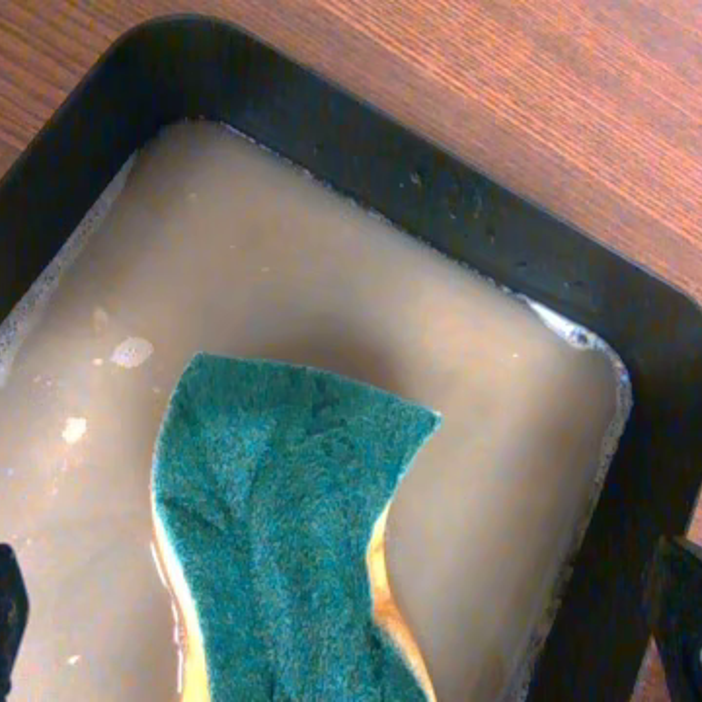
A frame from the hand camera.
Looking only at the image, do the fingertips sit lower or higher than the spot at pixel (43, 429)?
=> lower
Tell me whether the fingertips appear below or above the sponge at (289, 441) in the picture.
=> below
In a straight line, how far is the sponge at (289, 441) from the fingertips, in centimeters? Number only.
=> 6.3
